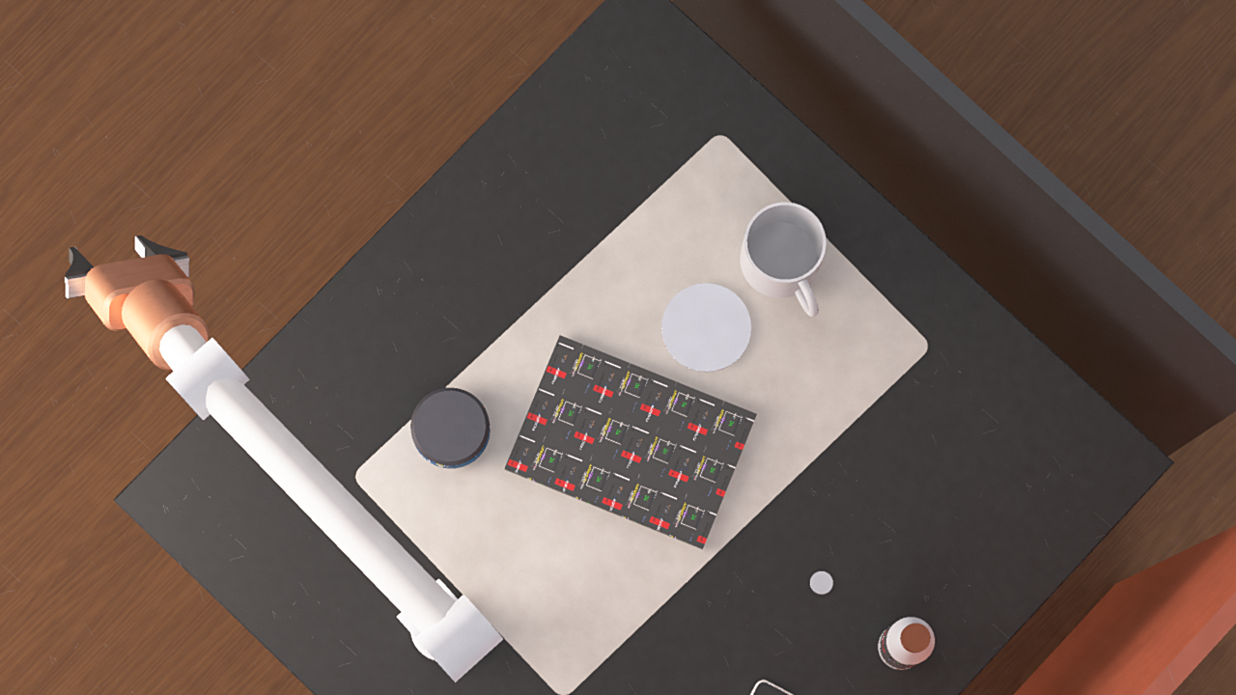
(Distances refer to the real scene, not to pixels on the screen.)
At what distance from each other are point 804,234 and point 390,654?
0.64 meters

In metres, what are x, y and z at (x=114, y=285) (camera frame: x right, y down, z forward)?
(-0.484, -0.060, 2.842)

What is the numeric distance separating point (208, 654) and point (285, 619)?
0.86 m

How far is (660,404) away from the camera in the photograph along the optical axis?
126.25 inches

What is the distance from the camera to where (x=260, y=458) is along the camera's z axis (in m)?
2.70

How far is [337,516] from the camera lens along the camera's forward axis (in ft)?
8.71

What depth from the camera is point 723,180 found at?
10.693 ft

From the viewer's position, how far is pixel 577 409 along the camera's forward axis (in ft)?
10.52

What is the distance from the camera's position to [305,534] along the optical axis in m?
3.19

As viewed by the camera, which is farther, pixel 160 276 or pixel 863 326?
pixel 863 326

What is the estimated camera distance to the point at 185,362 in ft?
8.99

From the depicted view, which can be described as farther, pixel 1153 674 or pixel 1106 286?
pixel 1106 286

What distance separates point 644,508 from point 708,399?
13.8 centimetres

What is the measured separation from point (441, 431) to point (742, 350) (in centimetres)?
34.0

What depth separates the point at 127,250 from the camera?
409.4 centimetres

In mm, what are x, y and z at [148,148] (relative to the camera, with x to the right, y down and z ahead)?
(-655, -278, 4118)

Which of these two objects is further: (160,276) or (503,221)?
(503,221)

